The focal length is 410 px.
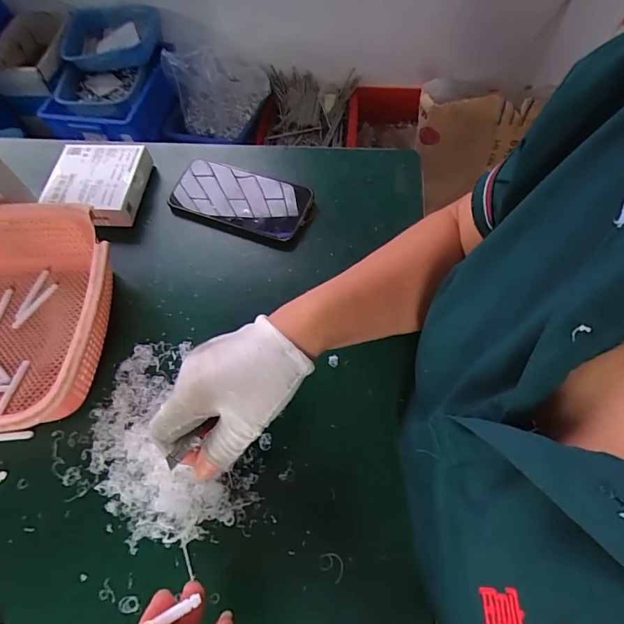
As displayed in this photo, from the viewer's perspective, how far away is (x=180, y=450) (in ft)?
0.902

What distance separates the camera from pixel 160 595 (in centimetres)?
23.3

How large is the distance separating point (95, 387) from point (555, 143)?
0.408 m

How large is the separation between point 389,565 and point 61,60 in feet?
4.650

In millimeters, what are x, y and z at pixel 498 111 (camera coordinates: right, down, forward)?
(356, -384, 782)

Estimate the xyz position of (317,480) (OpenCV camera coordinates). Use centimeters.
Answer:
(0.5, 14.2, 34.5)

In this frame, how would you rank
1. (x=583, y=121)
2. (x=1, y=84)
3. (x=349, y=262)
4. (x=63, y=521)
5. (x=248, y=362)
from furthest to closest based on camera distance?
(x=1, y=84) → (x=349, y=262) → (x=63, y=521) → (x=248, y=362) → (x=583, y=121)

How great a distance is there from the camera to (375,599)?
0.997ft

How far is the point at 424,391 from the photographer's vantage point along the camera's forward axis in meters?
0.266

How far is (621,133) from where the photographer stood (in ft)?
0.601

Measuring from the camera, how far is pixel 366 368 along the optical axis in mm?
384

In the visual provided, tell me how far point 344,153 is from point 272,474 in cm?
37.3

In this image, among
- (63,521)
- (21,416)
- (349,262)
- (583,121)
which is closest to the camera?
(583,121)

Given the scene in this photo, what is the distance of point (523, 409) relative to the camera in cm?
17.6

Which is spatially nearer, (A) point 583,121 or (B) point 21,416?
(A) point 583,121

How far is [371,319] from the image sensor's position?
1.068 ft

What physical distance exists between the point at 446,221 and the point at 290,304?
16.1 centimetres

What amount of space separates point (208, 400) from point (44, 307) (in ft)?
0.864

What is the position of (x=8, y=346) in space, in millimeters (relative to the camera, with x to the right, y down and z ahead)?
(-300, 34, 404)

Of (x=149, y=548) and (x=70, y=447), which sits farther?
(x=70, y=447)

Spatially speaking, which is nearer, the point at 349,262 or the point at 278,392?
the point at 278,392

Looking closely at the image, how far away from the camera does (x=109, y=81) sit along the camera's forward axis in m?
1.192

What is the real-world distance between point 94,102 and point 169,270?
1017 mm
